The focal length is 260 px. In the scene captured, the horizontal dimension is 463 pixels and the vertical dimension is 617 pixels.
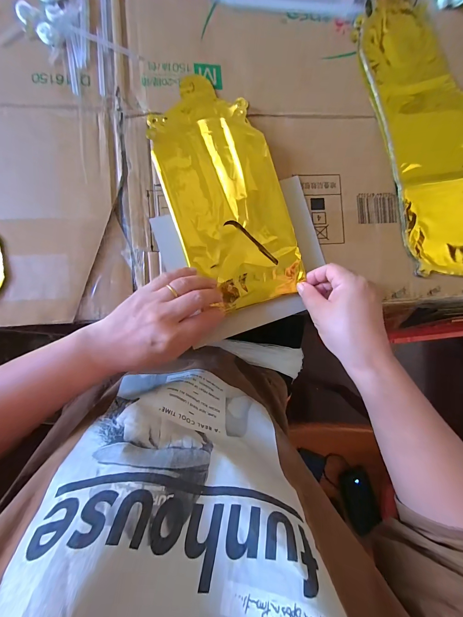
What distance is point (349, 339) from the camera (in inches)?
9.83

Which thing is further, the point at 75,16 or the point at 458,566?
the point at 75,16

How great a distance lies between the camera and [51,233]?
0.972 ft

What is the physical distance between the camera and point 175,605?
145mm

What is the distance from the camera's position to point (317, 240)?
332 millimetres

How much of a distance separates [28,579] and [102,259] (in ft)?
0.868

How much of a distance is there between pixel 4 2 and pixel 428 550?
724 millimetres

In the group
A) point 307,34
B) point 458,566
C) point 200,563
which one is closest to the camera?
point 200,563

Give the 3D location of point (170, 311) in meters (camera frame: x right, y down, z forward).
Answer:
(-0.057, 0.003, 0.242)

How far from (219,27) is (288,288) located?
1.131 feet

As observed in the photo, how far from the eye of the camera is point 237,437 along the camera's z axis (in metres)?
0.291

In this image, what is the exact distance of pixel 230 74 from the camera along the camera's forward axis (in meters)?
0.328

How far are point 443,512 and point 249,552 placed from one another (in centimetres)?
18.8

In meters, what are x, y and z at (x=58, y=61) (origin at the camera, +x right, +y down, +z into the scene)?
(-0.205, -0.293, 0.307)

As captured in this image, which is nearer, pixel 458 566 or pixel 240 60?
pixel 458 566

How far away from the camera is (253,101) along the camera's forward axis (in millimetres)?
329

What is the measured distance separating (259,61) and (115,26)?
0.181 meters

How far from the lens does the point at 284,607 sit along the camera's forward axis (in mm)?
148

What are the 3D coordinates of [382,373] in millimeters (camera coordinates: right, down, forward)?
(137, 59, 236)

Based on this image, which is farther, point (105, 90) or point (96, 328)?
point (105, 90)

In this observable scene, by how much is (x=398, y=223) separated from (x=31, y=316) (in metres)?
0.463

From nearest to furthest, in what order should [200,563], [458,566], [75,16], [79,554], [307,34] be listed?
[79,554], [200,563], [458,566], [75,16], [307,34]

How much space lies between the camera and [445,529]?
0.740ft
